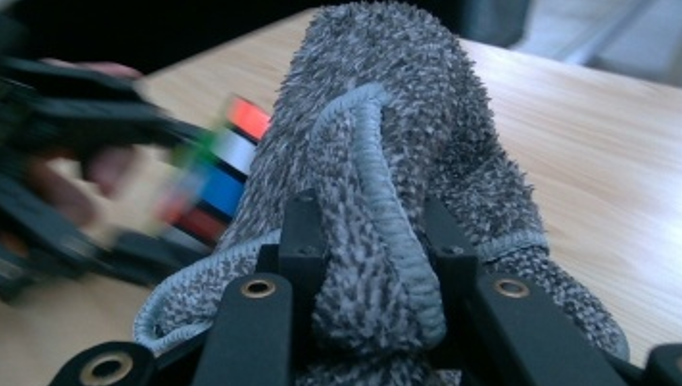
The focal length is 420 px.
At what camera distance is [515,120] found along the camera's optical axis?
376 mm

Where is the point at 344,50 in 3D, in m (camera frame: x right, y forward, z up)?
(0.001, 0.122, 0.042)

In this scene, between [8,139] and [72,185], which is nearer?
[8,139]

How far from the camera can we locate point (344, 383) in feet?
0.224

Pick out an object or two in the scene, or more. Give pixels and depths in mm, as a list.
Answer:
- grey fluffy cloth (390, 129): 93 mm

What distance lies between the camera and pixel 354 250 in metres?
0.076

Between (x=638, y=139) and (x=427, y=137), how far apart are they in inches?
13.17

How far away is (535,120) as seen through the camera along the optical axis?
374 millimetres

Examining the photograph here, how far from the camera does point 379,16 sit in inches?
5.31

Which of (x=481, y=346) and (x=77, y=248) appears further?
(x=77, y=248)

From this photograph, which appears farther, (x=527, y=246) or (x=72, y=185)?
(x=72, y=185)

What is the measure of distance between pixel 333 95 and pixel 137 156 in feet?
0.452

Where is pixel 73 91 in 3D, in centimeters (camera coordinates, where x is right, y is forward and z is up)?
(-12.0, 18.3, 4.6)

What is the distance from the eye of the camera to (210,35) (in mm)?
1081

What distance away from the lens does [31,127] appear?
0.538 ft

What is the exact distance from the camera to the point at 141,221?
0.308m

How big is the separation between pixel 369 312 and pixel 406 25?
0.305 ft

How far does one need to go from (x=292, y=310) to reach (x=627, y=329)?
0.741 ft
